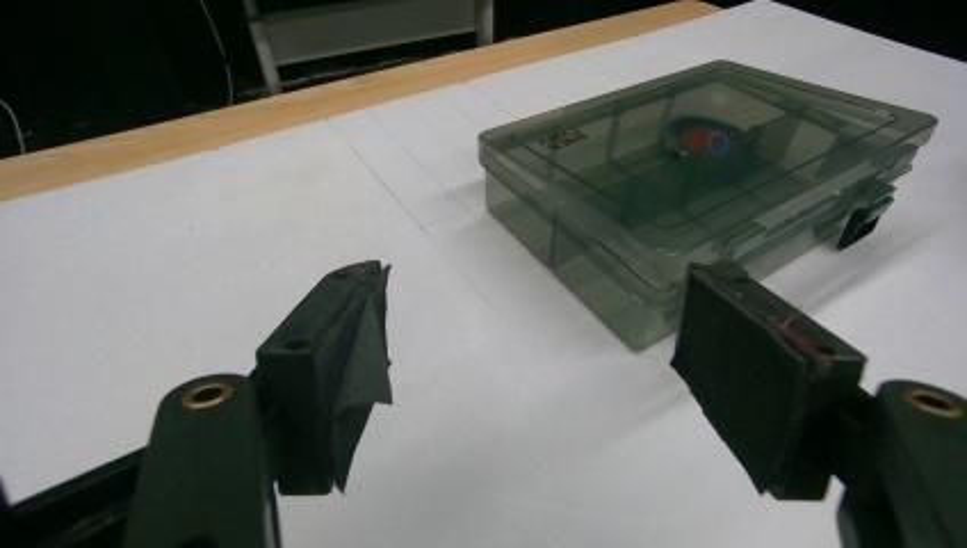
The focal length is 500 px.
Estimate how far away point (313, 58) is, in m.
1.542
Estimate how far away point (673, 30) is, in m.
0.506
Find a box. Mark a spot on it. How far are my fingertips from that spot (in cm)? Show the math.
Where the fingertips would meet: pixel (526, 307), depth ≈ 11.4 cm
Box: pixel (726, 163), depth ≈ 28.8 cm
Forward = object depth − fingertip depth = 28.8 − 11.4 = 17.4 cm
Right of the fingertips ≈ 13.2 cm
Down from the fingertips ≈ -7.3 cm
Straight-line distance = √(forward² + right² + down²) = √(17.4² + 13.2² + (-7.3)²) = 23.0 cm
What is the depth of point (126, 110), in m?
1.402
